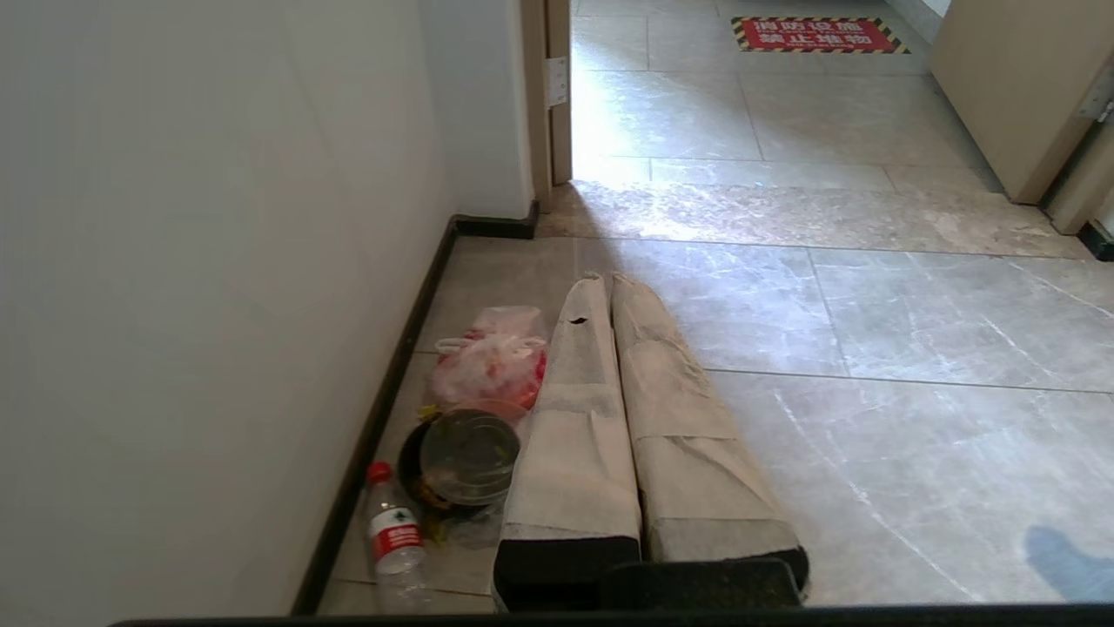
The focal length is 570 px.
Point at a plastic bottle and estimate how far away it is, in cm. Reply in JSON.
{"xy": [392, 523], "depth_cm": 73.6}
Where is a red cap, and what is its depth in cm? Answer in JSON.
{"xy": [380, 468], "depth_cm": 81.3}
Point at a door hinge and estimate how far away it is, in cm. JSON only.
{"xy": [554, 64], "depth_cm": 119.6}
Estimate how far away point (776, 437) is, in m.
0.887
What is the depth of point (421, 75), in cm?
101.5
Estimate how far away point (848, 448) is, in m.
0.868
